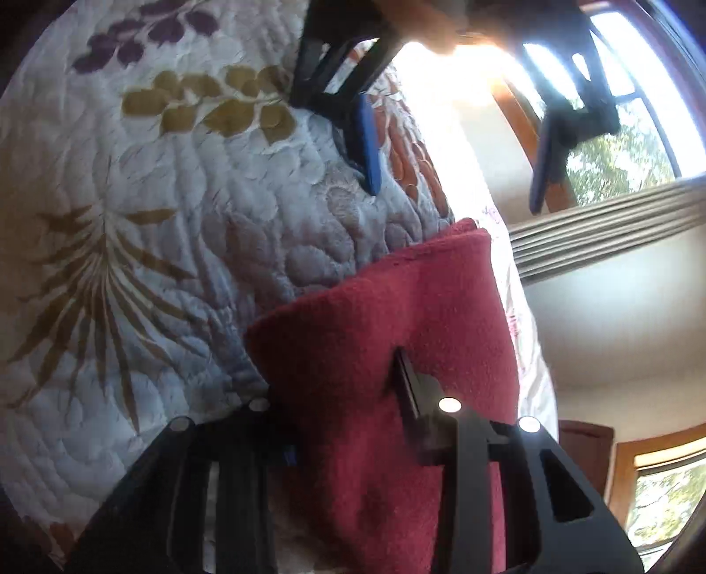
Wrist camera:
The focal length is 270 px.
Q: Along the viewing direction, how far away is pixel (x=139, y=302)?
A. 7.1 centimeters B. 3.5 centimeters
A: A
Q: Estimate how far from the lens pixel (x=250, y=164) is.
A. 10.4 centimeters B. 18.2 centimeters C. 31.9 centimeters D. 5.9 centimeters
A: A
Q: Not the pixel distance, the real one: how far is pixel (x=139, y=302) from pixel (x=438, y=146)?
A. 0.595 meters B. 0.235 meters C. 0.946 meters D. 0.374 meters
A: C
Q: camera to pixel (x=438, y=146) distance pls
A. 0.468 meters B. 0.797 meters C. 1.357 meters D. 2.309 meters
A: B
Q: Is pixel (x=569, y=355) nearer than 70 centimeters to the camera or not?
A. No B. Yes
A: A
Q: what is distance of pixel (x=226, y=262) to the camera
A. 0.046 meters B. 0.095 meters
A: B
